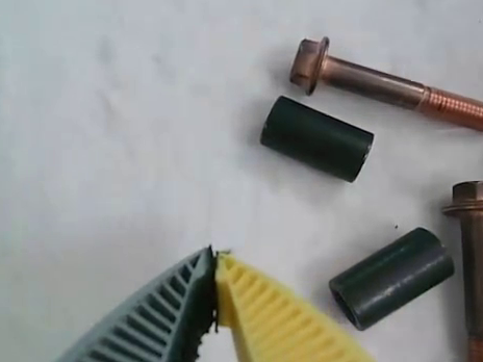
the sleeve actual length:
3.5 cm
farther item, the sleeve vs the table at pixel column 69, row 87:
the table
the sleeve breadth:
1.7 cm
